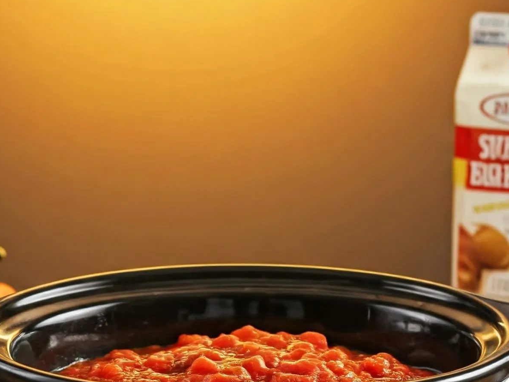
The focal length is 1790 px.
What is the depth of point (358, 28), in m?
1.677
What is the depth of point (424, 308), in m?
1.014
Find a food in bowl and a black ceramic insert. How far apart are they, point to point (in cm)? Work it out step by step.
Food in bowl: pixel (247, 364), depth ≈ 95.1 cm
Black ceramic insert: pixel (232, 304), depth ≈ 106.8 cm
Difference across the image ≈ 3.4 cm
Depth difference = 106.8 - 95.1 = 11.7 cm
Straight-line distance = sqrt(difference across the image^2 + depth difference^2) = sqrt(3.4^2 + 11.7^2) = 12.2 cm
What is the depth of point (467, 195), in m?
1.257
